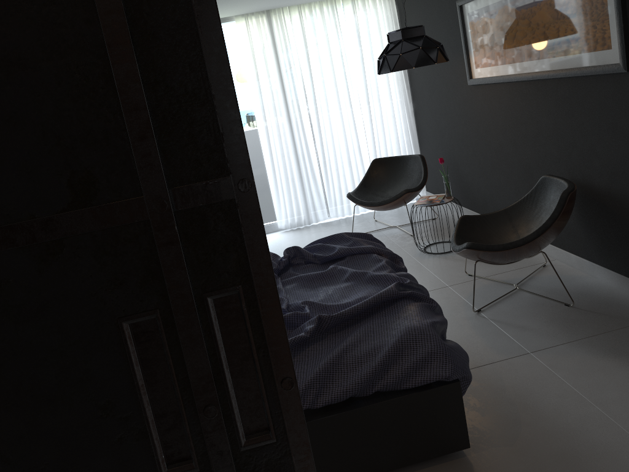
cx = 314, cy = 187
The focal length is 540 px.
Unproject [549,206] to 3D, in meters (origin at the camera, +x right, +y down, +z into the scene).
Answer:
(1.58, 0.13, 3.65)

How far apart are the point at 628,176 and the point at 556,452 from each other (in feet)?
5.54

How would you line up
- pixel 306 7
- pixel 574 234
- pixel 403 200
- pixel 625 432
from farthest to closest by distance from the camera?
pixel 306 7, pixel 403 200, pixel 574 234, pixel 625 432

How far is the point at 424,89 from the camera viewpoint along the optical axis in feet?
19.5

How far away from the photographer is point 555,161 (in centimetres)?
378

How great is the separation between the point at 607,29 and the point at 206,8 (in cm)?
291

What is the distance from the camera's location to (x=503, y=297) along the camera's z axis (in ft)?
11.7

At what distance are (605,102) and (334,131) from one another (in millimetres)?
3498

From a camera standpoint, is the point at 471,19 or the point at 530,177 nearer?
the point at 530,177

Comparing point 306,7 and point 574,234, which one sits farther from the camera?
point 306,7

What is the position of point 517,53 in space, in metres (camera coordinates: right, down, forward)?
(1.48, -0.98, 3.95)

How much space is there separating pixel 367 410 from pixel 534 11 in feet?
9.35

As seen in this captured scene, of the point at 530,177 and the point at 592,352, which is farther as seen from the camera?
the point at 530,177

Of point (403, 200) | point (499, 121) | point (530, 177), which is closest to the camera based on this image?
point (530, 177)

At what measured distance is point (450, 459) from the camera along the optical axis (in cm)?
221

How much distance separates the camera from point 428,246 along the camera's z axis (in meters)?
4.86

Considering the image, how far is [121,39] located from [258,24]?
5451 millimetres

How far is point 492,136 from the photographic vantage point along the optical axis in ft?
15.2

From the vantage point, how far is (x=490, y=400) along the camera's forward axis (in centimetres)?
253

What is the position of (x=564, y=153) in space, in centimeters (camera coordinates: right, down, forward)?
(168, -23, 365)

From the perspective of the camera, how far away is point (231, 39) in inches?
240

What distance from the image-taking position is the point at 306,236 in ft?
19.5

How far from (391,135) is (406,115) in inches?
11.4
